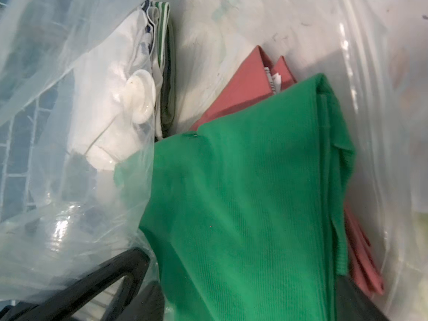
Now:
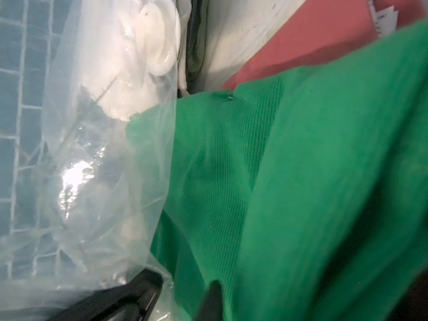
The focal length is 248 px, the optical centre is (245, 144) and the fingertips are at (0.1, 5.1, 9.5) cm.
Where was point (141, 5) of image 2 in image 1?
[127, 79]
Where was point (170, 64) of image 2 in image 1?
[149, 113]
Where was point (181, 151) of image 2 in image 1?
[158, 174]
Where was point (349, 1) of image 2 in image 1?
[257, 71]
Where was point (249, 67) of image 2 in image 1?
[207, 114]
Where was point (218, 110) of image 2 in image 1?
[187, 143]
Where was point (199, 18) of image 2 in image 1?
[169, 85]
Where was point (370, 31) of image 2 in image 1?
[268, 87]
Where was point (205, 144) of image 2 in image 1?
[177, 166]
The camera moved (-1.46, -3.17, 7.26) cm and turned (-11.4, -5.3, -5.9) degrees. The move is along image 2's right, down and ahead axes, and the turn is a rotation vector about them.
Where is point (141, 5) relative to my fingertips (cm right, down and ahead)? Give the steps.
In image 1: (127, 79)
Lens distortion: small
Without the rotation = (127, 79) rotated by (11.4, 5.3, 5.9) degrees = (156, 15)
Shift in x = 156 - 141 = 15 px
Pixels from centre = 156 - 245 = -89 px
Depth = (focal length × move right - pixels from centre × move ahead) / shift = (248 × (-1.46) - (-89) × 7.26) / 15 = (-362.08 - (-646.14)) / 15 = 284.06 / 15 = 18.9 cm
Right of the camera ≈ -7.9 cm
Down from the camera ≈ -9.9 cm
Offset = (right, down, depth) - fingertips = (-7.9, -9.9, 18.9) - (0.1, 5.1, 9.5) = (-8.0, -15.0, 9.4) cm
Between the fingers? no
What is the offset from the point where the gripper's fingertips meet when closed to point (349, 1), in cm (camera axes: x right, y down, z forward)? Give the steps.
In image 1: (257, 71)
Lens distortion: small
Without the rotation = (257, 71) rotated by (11.4, 5.3, 5.9) degrees = (293, 15)
Shift in x = 293 - 349 = -56 px
Pixels from centre = 293 - 245 = 48 px
Depth = (focal length × move right - pixels from centre × move ahead) / shift = (248 × (-1.46) - 48 × 7.26) / (-56) = (-362.08 - 348.48) / (-56) = -710.56 / (-56) = 12.7 cm
Right of the camera ≈ 5.3 cm
Down from the camera ≈ -6.9 cm
Offset = (right, down, depth) - fingertips = (5.3, -6.9, 12.7) - (0.1, 5.1, 9.5) = (5.2, -12.0, 3.2) cm
Between the fingers? no
